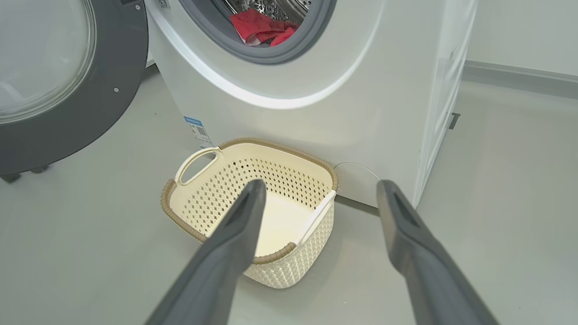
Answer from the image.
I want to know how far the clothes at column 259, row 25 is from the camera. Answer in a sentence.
Relative to the camera, the clothes at column 259, row 25 sits at a depth of 22.3 in.

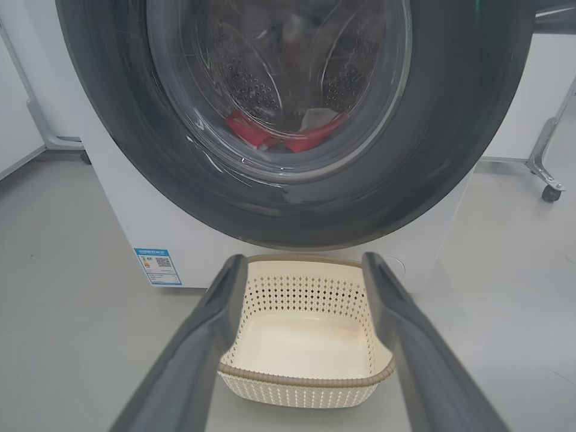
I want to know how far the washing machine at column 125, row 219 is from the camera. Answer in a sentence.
Relative to the camera, the washing machine at column 125, row 219 sits at a depth of 21.0 in.

